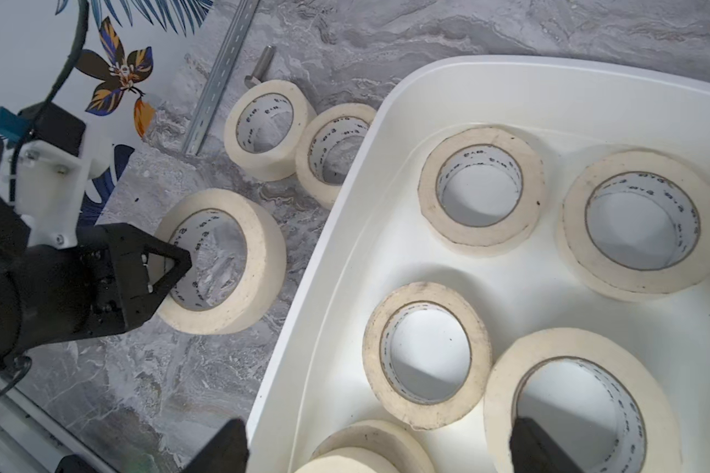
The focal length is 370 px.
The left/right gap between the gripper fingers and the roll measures 161mm right.
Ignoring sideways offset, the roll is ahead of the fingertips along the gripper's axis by 146mm.
